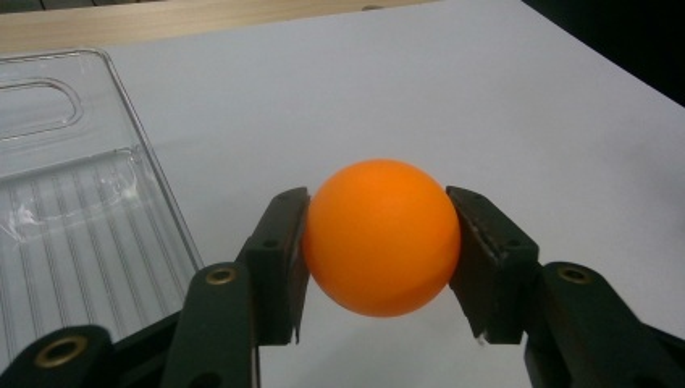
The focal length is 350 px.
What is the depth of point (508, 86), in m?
0.39
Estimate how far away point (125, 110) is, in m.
0.25
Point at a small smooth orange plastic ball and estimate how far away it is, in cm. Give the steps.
Pixel: (382, 238)
Edge pixels: (302, 238), (459, 238)
Size in pixels = 459 - 302 = 157 px
Physical size ≈ 3.4 cm
Distance = focal length · physical size / size in pixels = 350 · 3.4 / 157 = 7.6 cm
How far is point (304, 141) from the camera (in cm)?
27.3
